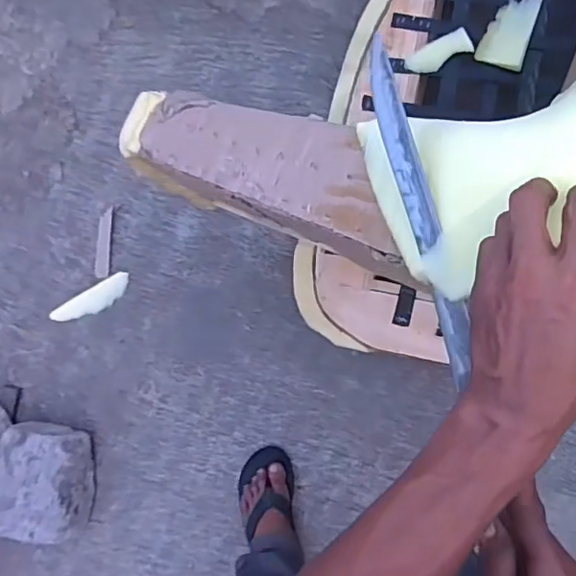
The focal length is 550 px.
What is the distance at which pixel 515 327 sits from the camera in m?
0.276

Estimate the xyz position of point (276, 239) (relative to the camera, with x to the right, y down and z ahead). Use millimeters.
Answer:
(-5, -104, 1160)

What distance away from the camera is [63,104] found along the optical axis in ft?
4.428

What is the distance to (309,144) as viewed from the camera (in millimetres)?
545

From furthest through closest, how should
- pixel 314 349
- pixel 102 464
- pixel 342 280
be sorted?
pixel 102 464 > pixel 314 349 > pixel 342 280

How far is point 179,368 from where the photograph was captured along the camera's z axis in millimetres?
1232

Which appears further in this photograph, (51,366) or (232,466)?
(51,366)

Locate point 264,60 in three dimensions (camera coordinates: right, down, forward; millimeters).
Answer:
(-34, -503, 1219)

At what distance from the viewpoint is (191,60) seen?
1.250m

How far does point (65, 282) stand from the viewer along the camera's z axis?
4.283 ft

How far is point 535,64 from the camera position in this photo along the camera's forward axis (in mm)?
869

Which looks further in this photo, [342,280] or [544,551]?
[342,280]

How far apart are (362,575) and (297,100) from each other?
1075 mm

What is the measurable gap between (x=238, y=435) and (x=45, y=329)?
0.470 metres

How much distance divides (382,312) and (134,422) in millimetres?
594

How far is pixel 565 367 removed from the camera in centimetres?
26.6

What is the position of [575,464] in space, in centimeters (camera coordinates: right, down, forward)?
(57.2, 35.0, 99.2)

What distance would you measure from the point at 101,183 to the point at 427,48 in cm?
75.2

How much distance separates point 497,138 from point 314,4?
38.71 inches

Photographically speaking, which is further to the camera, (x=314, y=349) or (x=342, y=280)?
(x=314, y=349)

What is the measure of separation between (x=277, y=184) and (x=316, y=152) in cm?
5.2

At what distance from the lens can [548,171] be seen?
0.334 metres

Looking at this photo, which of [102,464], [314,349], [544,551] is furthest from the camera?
[102,464]
